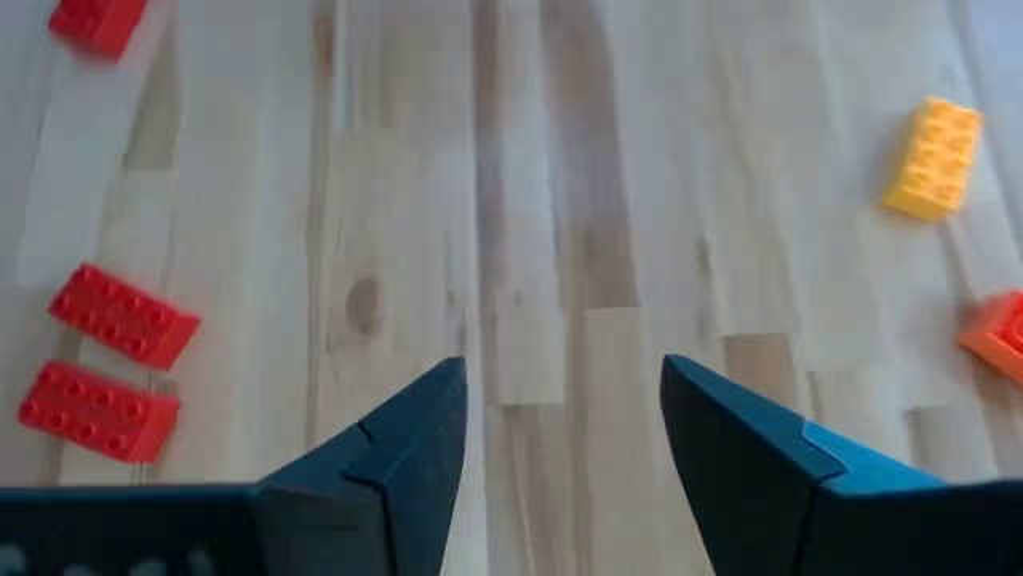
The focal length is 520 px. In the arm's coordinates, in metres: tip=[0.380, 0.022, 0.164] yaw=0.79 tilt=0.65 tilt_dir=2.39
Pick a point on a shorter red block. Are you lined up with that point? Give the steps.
Shorter red block: pixel (98, 31)
Going straight down, the gripper lands at: (549, 416)
Gap right in the picture ~ -0.270 m
Gap up in the picture ~ 0.224 m
Picture right, in the arm's axes = (cos(yaw), sin(yaw)) = (cos(0.79), sin(0.79)) = (0.704, 0.710)
Picture up, in the arm's axes = (-sin(yaw), cos(yaw)) = (-0.710, 0.704)
Move = gap right * picture right + gap up * picture up = -0.270 * (0.704, 0.710) + 0.224 * (-0.710, 0.704) = (-0.349, -0.034) m
Target = tip + move = (0.380, 0.022) + (-0.349, -0.034) = (0.031, -0.012) m
Length of the move = sqrt((-0.349)**2 + (-0.034)**2) = 0.351 m
Lined up (within 0.02 m)? 0.351 >= 0.02, so no
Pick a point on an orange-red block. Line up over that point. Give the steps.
Orange-red block: pixel (993, 335)
Going straight down, the gripper lands at: (549, 416)
Gap right in the picture ~ 0.227 m
Gap up in the picture ~ 0.039 m
Picture right, in the arm's axes = (cos(yaw), sin(yaw)) = (cos(0.79), sin(0.79)) = (0.704, 0.710)
Picture up, in the arm's axes = (-sin(yaw), cos(yaw)) = (-0.710, 0.704)
Move = gap right * picture right + gap up * picture up = 0.227 * (0.704, 0.710) + 0.039 * (-0.710, 0.704) = (0.132, 0.189) m
Target = tip + move = (0.380, 0.022) + (0.132, 0.189) = (0.512, 0.211) m
Length of the move = sqrt(0.132**2 + 0.189**2) = 0.231 m
Lined up already (within 0.02 m)? 0.231 >= 0.02, so no
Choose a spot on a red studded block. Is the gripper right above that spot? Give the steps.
Red studded block: pixel (107, 309)
Going straight down, the gripper lands at: (549, 416)
Gap right in the picture ~ -0.229 m
Gap up in the picture ~ 0.052 m
Picture right, in the arm's axes = (cos(yaw), sin(yaw)) = (cos(0.79), sin(0.79)) = (0.704, 0.710)
Picture up, in the arm's axes = (-sin(yaw), cos(yaw)) = (-0.710, 0.704)
Move = gap right * picture right + gap up * picture up = -0.229 * (0.704, 0.710) + 0.052 * (-0.710, 0.704) = (-0.198, -0.126) m
Target = tip + move = (0.380, 0.022) + (-0.198, -0.126) = (0.182, -0.104) m
Length of the move = sqrt((-0.198)**2 + (-0.126)**2) = 0.235 m
Lined up (within 0.02 m)? 0.235 >= 0.02, so no
